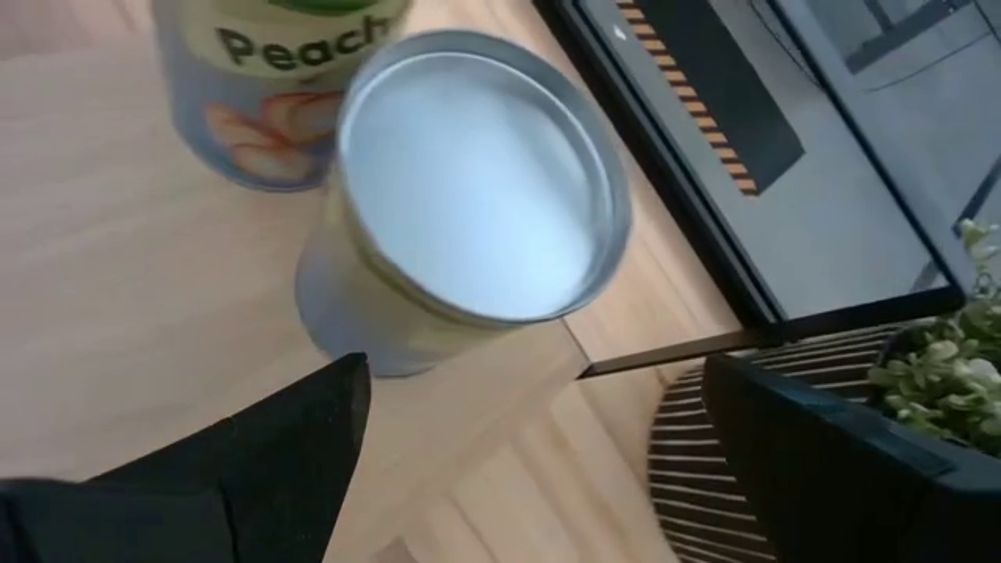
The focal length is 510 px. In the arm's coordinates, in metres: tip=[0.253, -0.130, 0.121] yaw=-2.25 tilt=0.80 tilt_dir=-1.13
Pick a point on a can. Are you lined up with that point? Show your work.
Can: pixel (466, 243)
Where the gripper would land, going straight down: (429, 409)
Offset right in the picture ≈ -0.023 m (as if seen from straight overhead; perspective puts the point's pixel right of the landing spot)
Offset up in the picture ≈ 0.022 m
Picture right, in the arm's axes = (cos(yaw), sin(yaw)) = (cos(-2.25), sin(-2.25)) = (-0.628, -0.778)
Picture up, in the arm's axes = (-sin(yaw), cos(yaw)) = (0.778, -0.628)
Move = offset right · picture right + offset up · picture up = -0.023 · (-0.628, -0.778) + 0.022 · (0.778, -0.628) = (0.032, 0.004) m
Goal = tip + move = (0.253, -0.130) + (0.032, 0.004) = (0.285, -0.126) m
Distance to move = √(0.032² + 0.004²) = 0.032 m
Lined up (within 0.02 m)? 0.032 ≥ 0.02, so no
